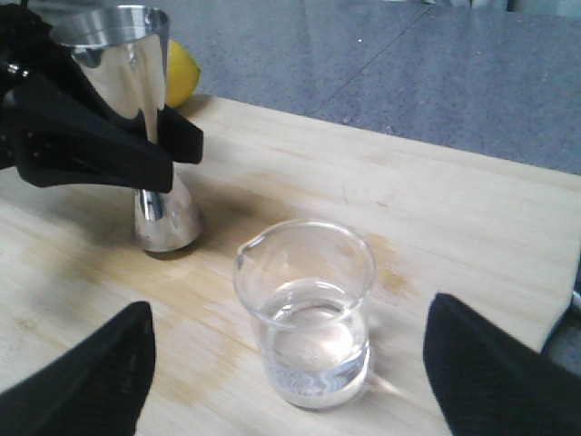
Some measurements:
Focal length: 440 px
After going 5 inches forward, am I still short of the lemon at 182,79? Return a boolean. true
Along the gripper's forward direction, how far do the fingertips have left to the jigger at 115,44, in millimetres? 85 millimetres
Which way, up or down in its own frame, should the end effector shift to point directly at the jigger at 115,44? up
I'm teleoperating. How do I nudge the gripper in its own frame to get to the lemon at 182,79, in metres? left: 0.086 metres; up: 0.042 metres; forward: 0.274 metres
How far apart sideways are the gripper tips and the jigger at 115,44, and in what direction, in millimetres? left: 68 millimetres
